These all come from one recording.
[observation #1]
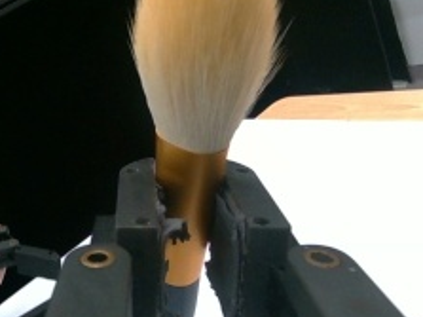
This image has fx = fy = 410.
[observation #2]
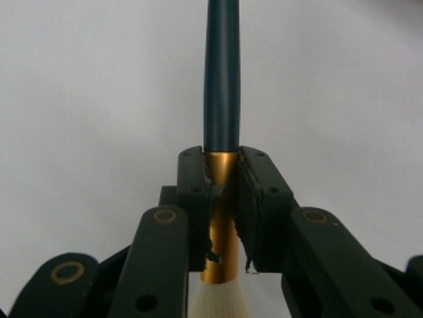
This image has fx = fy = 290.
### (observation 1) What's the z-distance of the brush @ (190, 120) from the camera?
about 8.6 cm

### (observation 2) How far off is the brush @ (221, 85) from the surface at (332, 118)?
about 9.3 cm

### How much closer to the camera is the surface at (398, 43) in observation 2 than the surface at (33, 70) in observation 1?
92.7 cm

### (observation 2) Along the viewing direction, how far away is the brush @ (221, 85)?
about 8.3 cm

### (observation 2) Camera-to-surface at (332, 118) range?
about 15.3 cm

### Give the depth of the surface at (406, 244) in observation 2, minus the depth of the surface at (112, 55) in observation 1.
-106.2 cm

